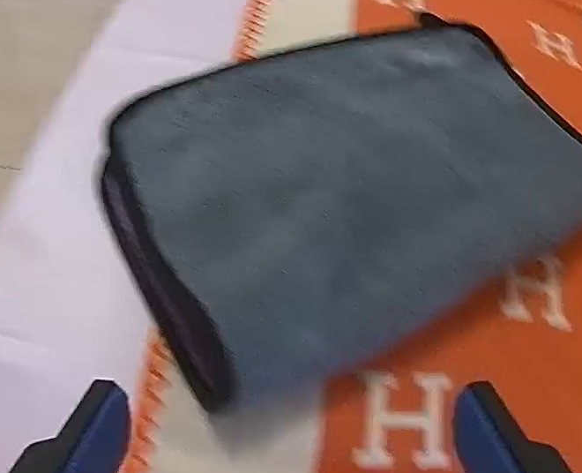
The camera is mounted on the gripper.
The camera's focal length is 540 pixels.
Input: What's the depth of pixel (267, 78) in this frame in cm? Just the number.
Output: 32.2
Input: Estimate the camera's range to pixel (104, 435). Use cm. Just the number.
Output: 9.6
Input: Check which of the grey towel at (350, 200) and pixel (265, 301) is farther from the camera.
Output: grey towel at (350, 200)
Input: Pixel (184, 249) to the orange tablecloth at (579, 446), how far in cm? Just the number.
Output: 22.3
